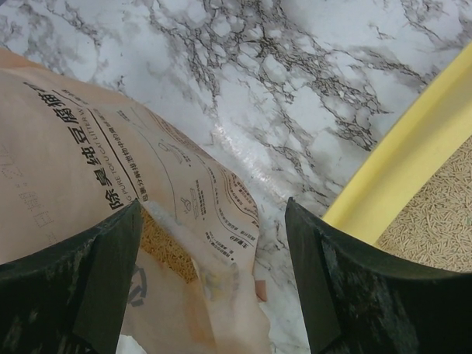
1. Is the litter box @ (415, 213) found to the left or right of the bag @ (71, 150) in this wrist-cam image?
right
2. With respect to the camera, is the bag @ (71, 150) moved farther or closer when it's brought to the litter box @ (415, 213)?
farther
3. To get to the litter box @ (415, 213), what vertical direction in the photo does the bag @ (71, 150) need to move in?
down
